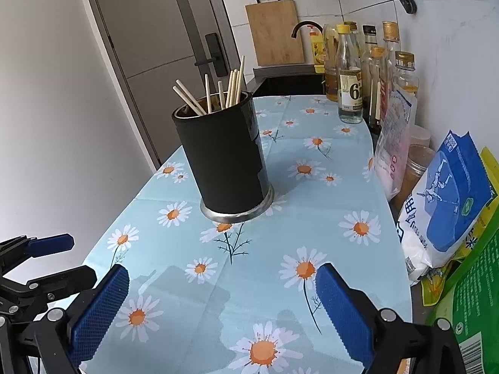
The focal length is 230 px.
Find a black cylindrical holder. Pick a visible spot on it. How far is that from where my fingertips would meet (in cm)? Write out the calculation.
Where the fingertips would meet: pixel (223, 266), depth ≈ 12.9 cm
Black cylindrical holder: pixel (222, 142), depth ≈ 26.4 cm
Ahead = object depth − fingertip depth = 26.4 − 12.9 = 13.5 cm
Right of the fingertips ≈ 0.0 cm
Down from the fingertips ≈ -10.7 cm
Total distance = √(ahead² + right² + down²) = √(13.5² + 0.0² + (-10.7)²) = 17.2 cm
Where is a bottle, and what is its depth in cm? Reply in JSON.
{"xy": [348, 61], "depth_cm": 40.0}
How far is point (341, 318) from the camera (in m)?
0.08
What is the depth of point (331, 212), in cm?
30.0
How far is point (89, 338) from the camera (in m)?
0.07
